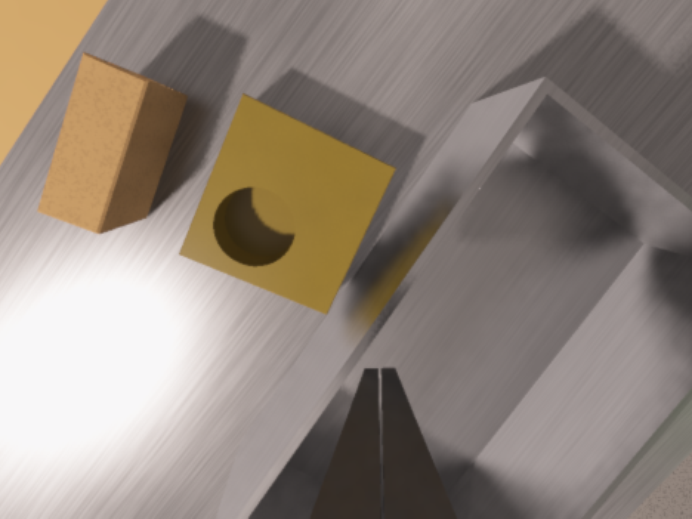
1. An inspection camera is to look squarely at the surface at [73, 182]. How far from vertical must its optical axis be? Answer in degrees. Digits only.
0
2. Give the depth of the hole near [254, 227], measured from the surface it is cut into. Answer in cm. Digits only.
1.8
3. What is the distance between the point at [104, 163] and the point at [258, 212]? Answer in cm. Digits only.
5.7
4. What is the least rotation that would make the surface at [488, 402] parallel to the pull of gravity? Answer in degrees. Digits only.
90
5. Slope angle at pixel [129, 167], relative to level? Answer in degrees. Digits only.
90
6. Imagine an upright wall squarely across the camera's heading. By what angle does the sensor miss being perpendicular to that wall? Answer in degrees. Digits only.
14
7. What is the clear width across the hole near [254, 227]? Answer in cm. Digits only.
3.0
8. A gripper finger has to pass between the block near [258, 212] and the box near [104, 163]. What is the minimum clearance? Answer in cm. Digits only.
2.2
